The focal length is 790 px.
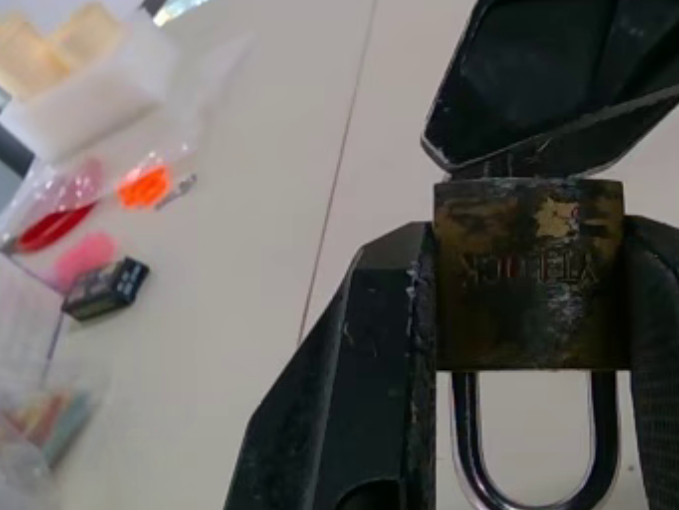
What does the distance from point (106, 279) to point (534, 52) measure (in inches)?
14.92

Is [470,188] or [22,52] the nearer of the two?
[470,188]

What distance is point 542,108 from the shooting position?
3.64 inches

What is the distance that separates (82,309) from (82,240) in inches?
3.88

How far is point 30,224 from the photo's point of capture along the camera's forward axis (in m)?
0.578

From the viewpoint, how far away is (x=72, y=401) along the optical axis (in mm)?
380

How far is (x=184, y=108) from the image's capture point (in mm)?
589

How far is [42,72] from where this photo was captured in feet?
2.062

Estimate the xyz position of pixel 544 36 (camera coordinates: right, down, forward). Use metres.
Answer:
(0.024, -0.025, 0.087)

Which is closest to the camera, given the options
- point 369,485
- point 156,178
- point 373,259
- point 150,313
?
point 369,485

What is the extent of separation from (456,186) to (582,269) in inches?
0.70

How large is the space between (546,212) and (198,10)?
27.77 inches

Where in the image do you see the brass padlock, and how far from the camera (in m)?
(528, 271), 0.090 m

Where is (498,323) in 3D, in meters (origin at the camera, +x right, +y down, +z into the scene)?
(0.019, 0.008, 0.092)

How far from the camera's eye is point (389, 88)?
0.425m

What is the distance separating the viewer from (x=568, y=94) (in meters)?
0.090

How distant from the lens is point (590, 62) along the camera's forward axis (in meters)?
0.086

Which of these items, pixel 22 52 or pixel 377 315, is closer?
pixel 377 315
